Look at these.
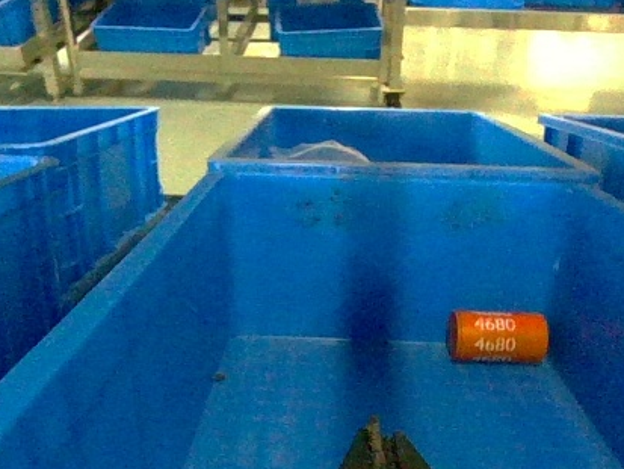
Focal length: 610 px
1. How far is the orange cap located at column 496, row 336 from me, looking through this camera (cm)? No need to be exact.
52
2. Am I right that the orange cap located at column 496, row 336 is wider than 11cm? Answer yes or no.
no
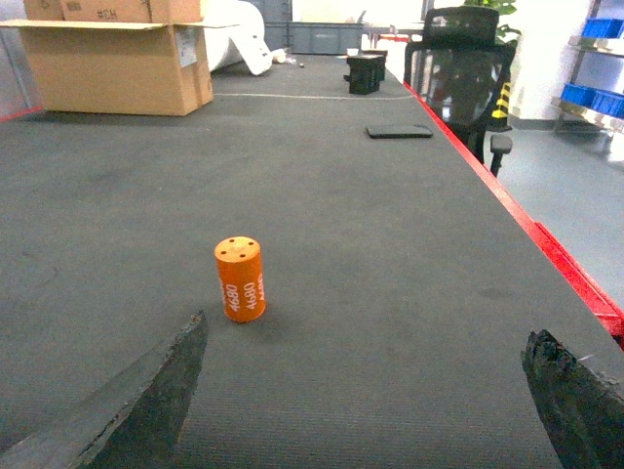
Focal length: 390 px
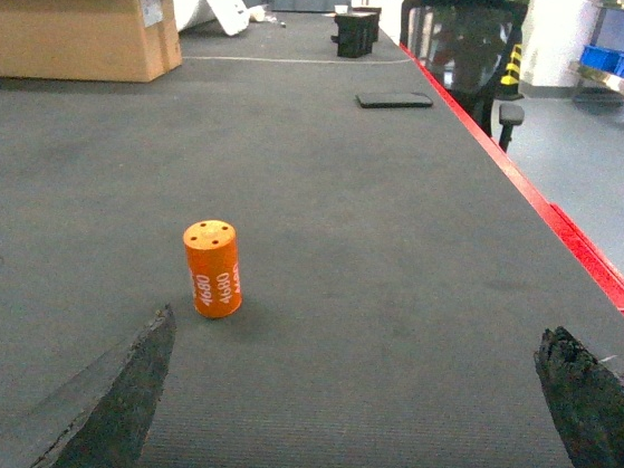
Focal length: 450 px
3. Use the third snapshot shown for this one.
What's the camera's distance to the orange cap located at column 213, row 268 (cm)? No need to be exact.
38
